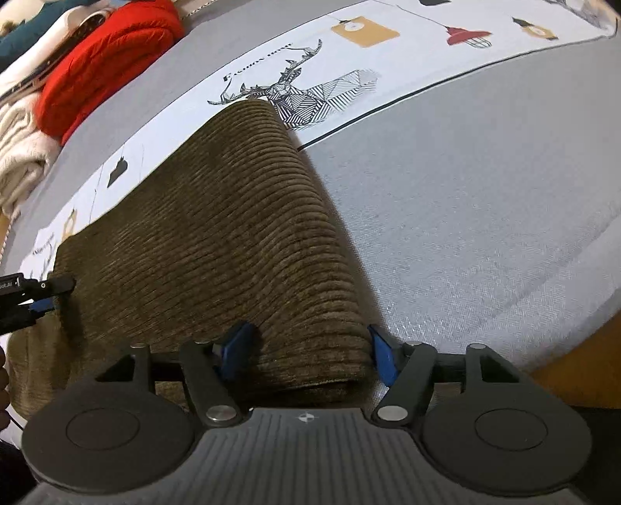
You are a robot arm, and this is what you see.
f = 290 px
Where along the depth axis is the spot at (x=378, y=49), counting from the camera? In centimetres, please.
30 centimetres

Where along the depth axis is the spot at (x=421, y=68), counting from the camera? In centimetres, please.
27 centimetres

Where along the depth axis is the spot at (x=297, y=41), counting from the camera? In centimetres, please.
38 centimetres

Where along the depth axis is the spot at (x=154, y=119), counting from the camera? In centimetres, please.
44 centimetres

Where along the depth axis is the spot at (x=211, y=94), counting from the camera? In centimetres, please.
39 centimetres

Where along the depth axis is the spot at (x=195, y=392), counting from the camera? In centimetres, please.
7 centimetres

